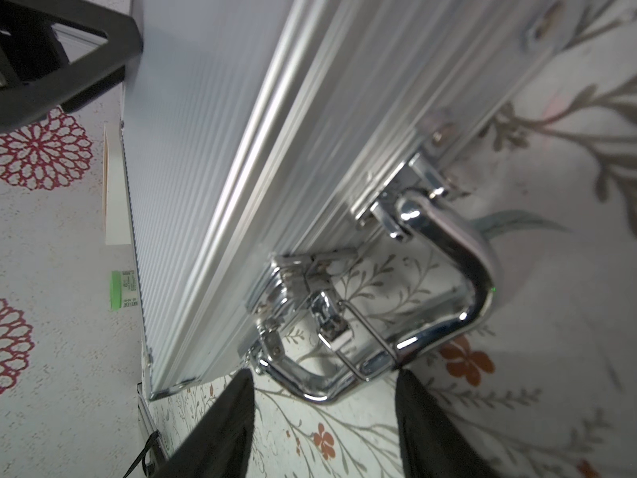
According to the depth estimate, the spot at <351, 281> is 5 inches from the camera.
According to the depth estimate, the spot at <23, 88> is 5 inches from the camera.
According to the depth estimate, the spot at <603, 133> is 2 inches from the camera.
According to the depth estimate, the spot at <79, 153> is 23 inches from the camera.
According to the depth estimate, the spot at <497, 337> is 3 inches from the camera.
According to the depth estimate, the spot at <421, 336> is 3 inches from the camera.
